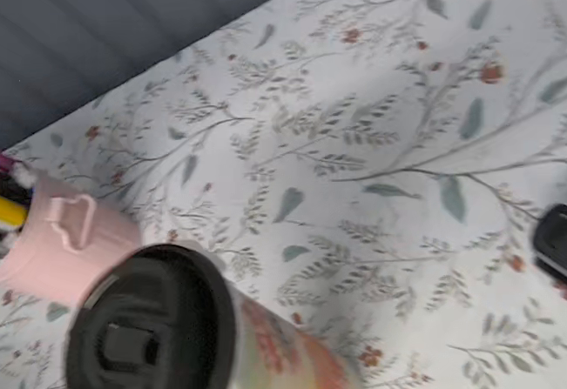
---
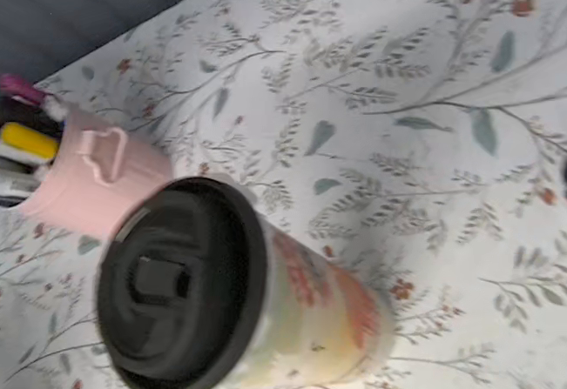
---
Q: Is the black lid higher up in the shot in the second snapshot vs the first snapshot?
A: Yes
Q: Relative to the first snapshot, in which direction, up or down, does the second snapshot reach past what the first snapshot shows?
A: Down
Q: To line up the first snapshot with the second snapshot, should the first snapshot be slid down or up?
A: Up
